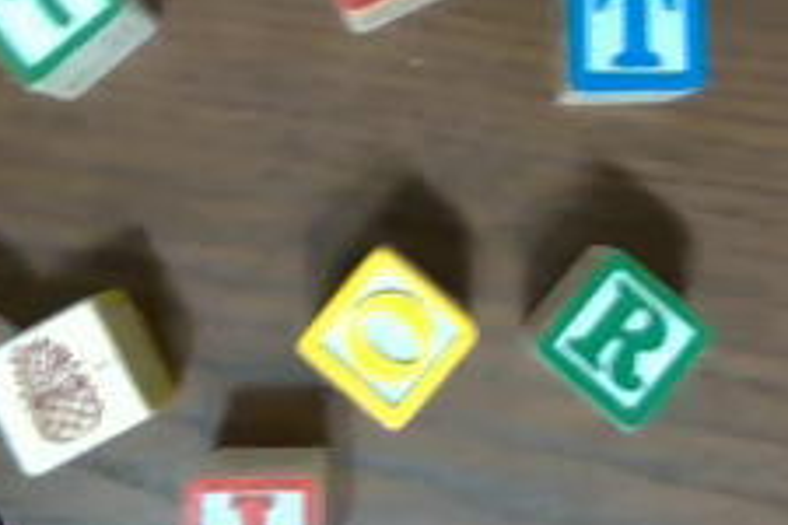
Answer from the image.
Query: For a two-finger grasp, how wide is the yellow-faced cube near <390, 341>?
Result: 29 millimeters
